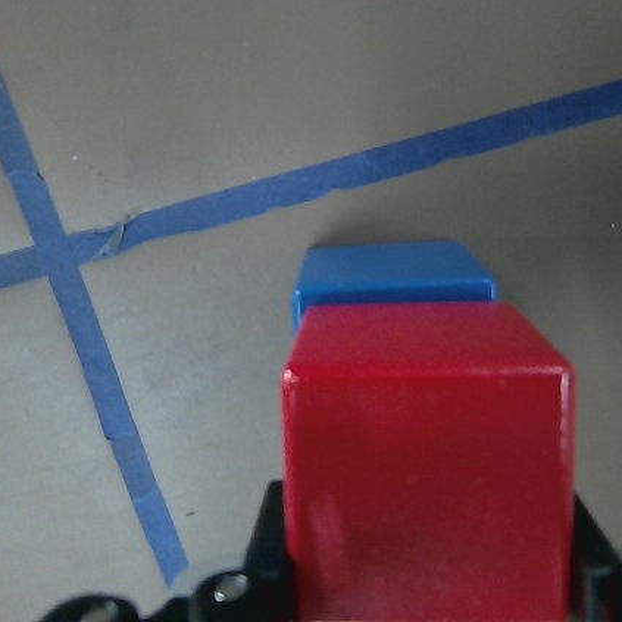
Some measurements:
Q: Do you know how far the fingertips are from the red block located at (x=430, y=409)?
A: The red block located at (x=430, y=409) sits 60 mm from the gripper's fingertips.
